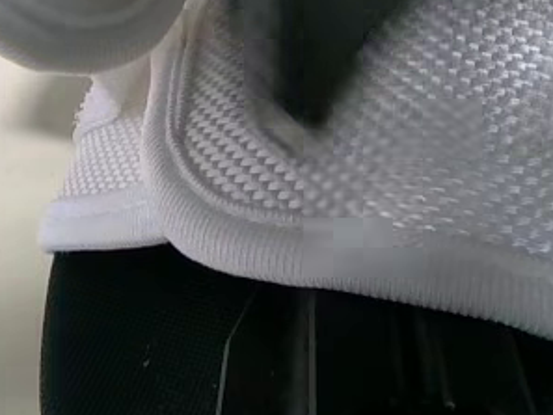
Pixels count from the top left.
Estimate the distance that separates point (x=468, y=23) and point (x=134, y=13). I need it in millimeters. 33 mm
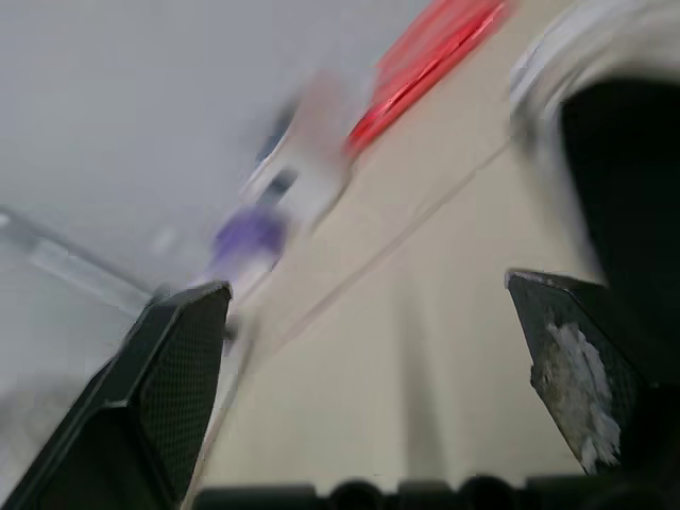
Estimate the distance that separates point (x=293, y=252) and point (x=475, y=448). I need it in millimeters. 326 mm
